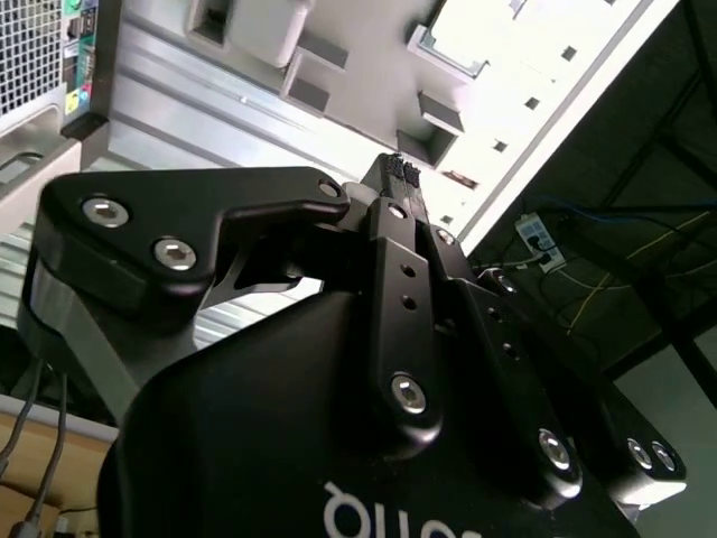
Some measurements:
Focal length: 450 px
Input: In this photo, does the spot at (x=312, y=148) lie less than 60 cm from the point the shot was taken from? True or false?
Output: True
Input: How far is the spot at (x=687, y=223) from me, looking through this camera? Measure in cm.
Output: Roughly 130.3 cm
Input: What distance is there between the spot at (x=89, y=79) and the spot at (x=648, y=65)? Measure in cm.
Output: Roughly 120.6 cm
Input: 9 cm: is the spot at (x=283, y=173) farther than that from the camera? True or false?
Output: True
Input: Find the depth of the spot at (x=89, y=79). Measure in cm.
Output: Roughly 31.4 cm
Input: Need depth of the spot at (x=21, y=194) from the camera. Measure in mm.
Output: Roughly 267 mm
